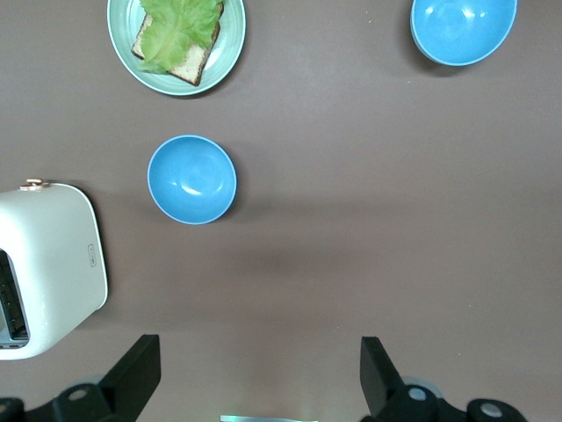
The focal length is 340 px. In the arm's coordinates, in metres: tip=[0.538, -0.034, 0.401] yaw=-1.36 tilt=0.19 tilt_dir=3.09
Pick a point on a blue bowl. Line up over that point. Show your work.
Blue bowl: at (191, 173)
Where the gripper would land: (289, 186)
Error right in the picture ≈ -0.159 m
Error up in the picture ≈ 0.023 m
Picture right, in the arm's axes = (cos(yaw), sin(yaw)) = (cos(-1.36), sin(-1.36)) = (0.209, -0.978)
Picture up, in the arm's axes = (-sin(yaw), cos(yaw)) = (0.978, 0.209)
Move = error right × picture right + error up × picture up = -0.159 × (0.209, -0.978) + 0.023 × (0.978, 0.209) = (-0.011, 0.160) m
Target = tip + move = (0.538, -0.034) + (-0.011, 0.160) = (0.527, 0.126) m
Distance to move = √((-0.011)² + 0.160²) = 0.160 m
Lined up before moving (within 0.02 m)? 0.160 ≥ 0.02, so no
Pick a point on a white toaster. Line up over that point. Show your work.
White toaster: at (54, 279)
Where the gripper would land: (289, 186)
Error right in the picture ≈ -0.321 m
Error up in the picture ≈ -0.100 m
Picture right, in the arm's axes = (cos(yaw), sin(yaw)) = (cos(-1.36), sin(-1.36)) = (0.209, -0.978)
Picture up, in the arm's axes = (-sin(yaw), cos(yaw)) = (0.978, 0.209)
Move = error right × picture right + error up × picture up = -0.321 × (0.209, -0.978) + (-0.100) × (0.978, 0.209) = (-0.165, 0.293) m
Target = tip + move = (0.538, -0.034) + (-0.165, 0.293) = (0.373, 0.259) m
Distance to move = √((-0.165)² + 0.293²) = 0.336 m
Lined up before moving (within 0.02 m)? 0.336 ≥ 0.02, so no
